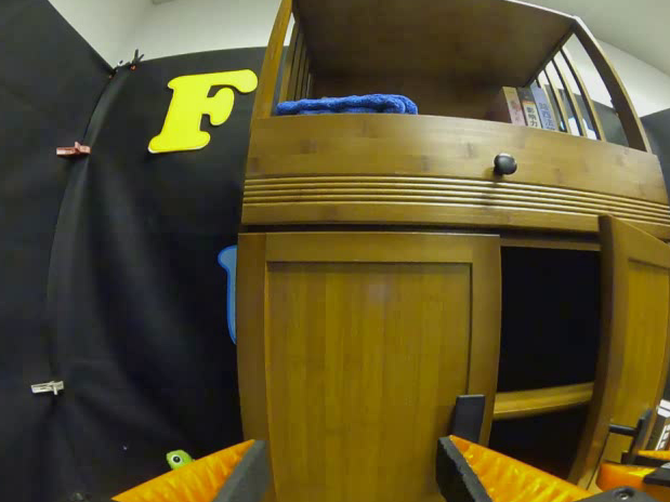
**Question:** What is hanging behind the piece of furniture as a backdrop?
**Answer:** Black fabric-like sheeting hangs on the wall behind it.

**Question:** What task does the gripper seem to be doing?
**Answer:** Opening or closing a cabinet door

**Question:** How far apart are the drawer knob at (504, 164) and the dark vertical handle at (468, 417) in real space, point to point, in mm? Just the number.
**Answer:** 304

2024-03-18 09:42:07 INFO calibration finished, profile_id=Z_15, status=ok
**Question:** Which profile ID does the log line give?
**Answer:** The log line gives the profile ID Z_15.

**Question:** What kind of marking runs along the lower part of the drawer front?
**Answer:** Several parallel horizontal grooves run along it.

